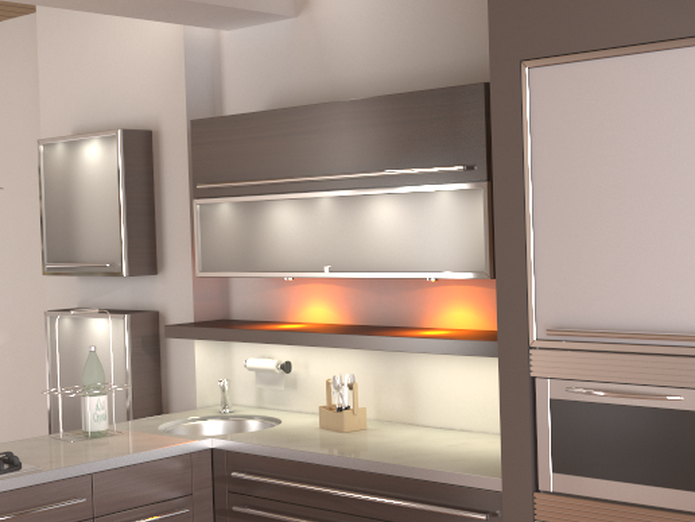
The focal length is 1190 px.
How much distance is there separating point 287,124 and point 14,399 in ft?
8.77

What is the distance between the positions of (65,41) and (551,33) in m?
2.94

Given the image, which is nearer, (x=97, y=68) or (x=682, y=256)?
(x=682, y=256)

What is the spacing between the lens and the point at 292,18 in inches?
181

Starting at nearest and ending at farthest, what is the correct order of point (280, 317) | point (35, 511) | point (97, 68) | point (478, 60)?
point (35, 511) → point (478, 60) → point (280, 317) → point (97, 68)

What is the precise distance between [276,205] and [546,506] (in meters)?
1.59

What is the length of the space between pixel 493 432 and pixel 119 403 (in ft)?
5.61

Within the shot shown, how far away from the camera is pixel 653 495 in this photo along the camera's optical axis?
2.95 meters

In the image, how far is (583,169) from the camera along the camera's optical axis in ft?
10.0

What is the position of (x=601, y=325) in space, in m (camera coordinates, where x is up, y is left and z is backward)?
(-0.17, -0.65, -3.04)

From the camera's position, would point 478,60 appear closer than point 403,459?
No

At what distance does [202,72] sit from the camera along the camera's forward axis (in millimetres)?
4897

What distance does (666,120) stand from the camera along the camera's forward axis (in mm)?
2887

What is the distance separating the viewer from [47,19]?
5.48 m

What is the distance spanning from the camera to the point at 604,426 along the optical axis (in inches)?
120

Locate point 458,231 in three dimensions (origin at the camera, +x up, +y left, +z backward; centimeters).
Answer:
(9, -35, -371)

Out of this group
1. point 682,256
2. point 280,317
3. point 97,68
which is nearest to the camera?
point 682,256

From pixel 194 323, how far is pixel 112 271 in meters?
0.43

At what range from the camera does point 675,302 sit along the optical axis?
9.48 ft

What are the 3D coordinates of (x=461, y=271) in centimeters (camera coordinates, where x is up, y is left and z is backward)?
(-3, -35, -371)

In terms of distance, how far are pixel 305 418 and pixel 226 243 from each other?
0.72 metres

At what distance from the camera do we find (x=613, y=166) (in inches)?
118

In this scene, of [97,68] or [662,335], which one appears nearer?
[662,335]
